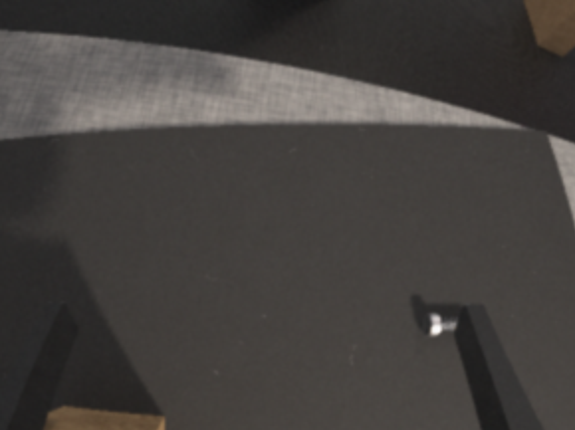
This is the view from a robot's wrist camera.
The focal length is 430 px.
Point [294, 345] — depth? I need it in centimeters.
Roughly 18.8 centimeters.
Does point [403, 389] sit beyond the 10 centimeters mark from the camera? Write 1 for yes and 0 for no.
1
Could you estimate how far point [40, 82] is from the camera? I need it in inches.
8.0 inches from the camera.
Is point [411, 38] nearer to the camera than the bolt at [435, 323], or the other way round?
Going with the bolt at [435, 323].
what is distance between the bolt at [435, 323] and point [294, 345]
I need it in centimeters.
Just about 6.7 centimeters.
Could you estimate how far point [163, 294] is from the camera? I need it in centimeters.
Approximately 18.4 centimeters.
